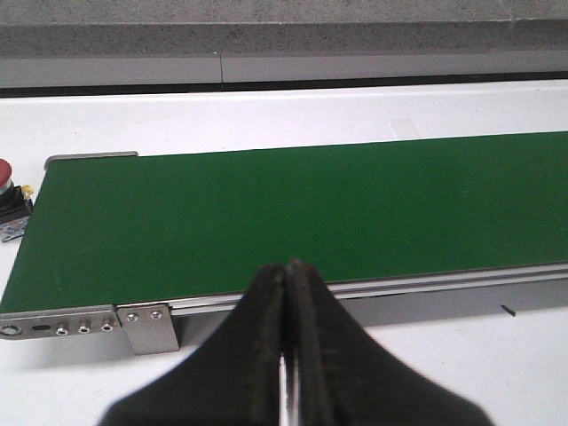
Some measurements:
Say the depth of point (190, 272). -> 311 mm
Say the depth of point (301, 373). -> 80 mm
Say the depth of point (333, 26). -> 529 mm
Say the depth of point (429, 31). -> 547 mm
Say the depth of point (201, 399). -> 62 mm
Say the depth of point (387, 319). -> 366 mm
